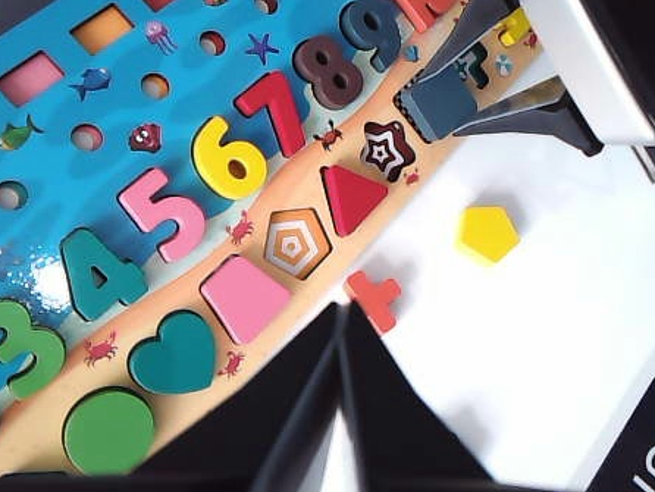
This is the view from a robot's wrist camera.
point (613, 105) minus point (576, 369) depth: -15.0 cm
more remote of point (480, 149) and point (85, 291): Point (480, 149)
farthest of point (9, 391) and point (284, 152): Point (284, 152)
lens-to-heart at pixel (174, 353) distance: 29.6 cm
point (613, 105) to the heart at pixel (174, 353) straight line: 20.3 cm
